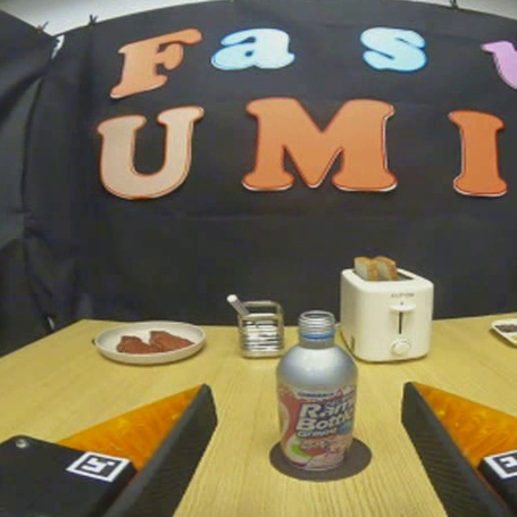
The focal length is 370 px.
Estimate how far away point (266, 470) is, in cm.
31.6
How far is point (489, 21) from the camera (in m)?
0.811
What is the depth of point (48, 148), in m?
0.891
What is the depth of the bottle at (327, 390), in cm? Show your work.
Actual size ≈ 6.5 cm
Opposite edges: (277, 390), (356, 390)
Size in the image = 356 − 277 = 79 px
Depth = focal length × actual size / size in the image = 370 × 6.5 / 79 = 30.4 cm
